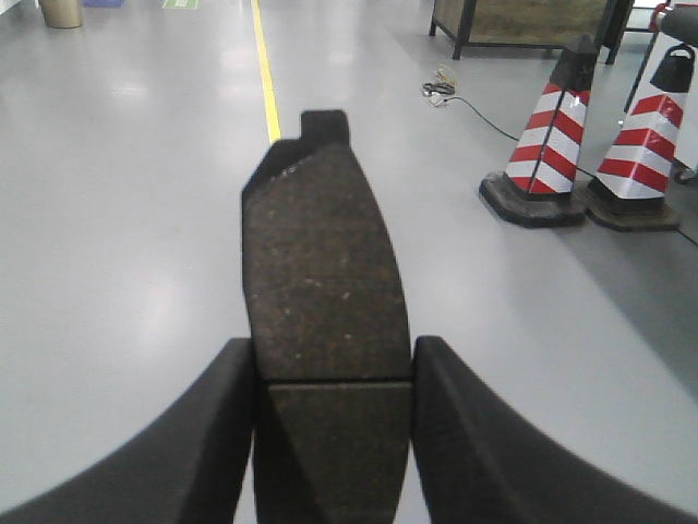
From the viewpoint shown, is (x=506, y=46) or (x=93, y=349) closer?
(x=93, y=349)

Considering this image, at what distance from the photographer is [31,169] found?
81.52 inches

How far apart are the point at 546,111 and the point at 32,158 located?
1.98m

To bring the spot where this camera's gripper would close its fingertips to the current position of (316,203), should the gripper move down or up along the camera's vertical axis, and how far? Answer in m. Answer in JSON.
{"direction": "up", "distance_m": 0.039}

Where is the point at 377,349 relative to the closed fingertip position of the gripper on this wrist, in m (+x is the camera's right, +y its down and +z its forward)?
(0.009, -0.005, 0.000)

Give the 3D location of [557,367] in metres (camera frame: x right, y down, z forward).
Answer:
(0.610, 0.351, 1.478)

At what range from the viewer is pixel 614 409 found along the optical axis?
1372 mm

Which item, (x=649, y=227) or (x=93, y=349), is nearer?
(x=93, y=349)

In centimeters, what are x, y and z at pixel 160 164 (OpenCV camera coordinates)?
(-72.9, -31.4, 226.7)

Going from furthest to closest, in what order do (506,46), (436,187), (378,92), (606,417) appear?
(506,46), (378,92), (436,187), (606,417)

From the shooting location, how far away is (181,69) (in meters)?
3.26

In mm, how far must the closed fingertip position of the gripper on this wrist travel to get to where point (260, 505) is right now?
37

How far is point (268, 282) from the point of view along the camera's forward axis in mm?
124

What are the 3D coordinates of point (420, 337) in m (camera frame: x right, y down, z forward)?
(0.023, 0.026, 0.142)

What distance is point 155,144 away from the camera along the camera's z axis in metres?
2.41

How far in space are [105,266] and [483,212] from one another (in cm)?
138.8

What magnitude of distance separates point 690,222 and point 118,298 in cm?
216.1

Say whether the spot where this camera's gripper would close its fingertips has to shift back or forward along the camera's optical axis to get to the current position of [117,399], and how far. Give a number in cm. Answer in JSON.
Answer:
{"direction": "forward", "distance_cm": 117.4}

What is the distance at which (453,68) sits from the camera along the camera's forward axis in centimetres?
364.8

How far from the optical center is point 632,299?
1736 millimetres

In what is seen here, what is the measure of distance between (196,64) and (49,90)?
2.940 ft

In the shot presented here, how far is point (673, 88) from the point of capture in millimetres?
1913

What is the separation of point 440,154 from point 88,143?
1.59m

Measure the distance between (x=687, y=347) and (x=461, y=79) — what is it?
7.648ft

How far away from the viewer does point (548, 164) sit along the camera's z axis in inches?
79.35

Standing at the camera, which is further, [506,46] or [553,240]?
[506,46]

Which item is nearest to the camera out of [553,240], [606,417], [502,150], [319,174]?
[319,174]
